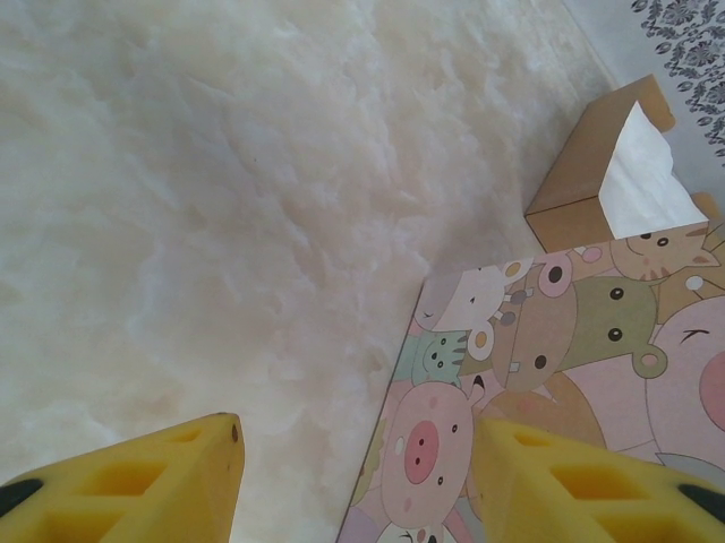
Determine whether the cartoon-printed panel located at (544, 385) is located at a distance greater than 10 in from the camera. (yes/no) No
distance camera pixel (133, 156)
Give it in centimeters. 19.2 cm
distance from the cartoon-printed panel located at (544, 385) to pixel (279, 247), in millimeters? 137 mm
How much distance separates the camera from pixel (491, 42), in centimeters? 36.9 cm
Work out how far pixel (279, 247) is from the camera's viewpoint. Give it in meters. 0.226 m
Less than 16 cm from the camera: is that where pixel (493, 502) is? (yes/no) Yes
